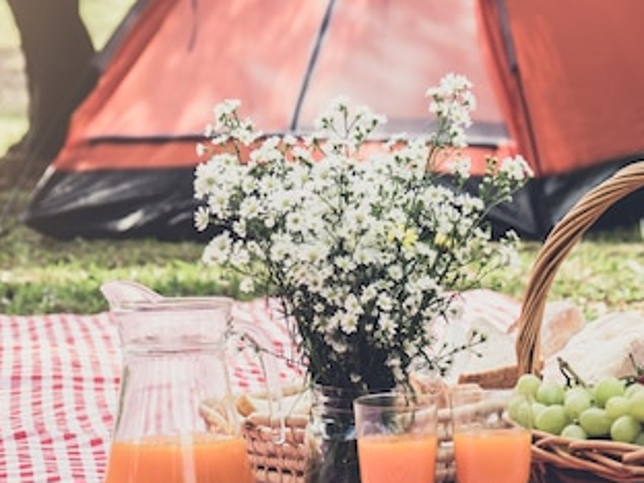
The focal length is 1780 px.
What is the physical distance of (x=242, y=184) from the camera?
303 centimetres

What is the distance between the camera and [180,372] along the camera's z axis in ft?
10.1

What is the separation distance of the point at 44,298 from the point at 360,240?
389 cm

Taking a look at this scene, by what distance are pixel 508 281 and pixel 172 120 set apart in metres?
2.09

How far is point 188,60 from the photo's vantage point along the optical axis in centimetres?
837

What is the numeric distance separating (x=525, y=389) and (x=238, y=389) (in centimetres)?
153

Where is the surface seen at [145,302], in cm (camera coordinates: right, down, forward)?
(-31, 11, 315)

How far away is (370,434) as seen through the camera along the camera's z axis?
2837mm

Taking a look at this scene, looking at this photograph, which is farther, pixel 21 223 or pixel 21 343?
pixel 21 223

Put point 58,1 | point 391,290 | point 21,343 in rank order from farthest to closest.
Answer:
point 58,1, point 21,343, point 391,290

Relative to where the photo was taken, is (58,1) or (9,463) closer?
(9,463)

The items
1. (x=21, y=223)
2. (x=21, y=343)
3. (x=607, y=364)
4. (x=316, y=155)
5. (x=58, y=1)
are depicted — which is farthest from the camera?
(x=58, y=1)

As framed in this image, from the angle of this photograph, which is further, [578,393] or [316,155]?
[316,155]

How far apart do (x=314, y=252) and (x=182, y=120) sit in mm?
5366

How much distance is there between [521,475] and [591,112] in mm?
5392

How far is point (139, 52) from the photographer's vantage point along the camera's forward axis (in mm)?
8553

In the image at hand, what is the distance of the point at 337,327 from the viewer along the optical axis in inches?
119

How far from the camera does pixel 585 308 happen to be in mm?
6262

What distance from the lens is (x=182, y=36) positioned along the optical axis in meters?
8.46

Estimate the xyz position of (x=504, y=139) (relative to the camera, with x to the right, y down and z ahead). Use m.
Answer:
(0.80, -0.45, 7.80)

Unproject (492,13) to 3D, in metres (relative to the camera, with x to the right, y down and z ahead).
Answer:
(0.78, -1.04, 8.10)

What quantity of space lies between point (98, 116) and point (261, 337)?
5.45 m

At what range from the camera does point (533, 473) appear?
3232 mm
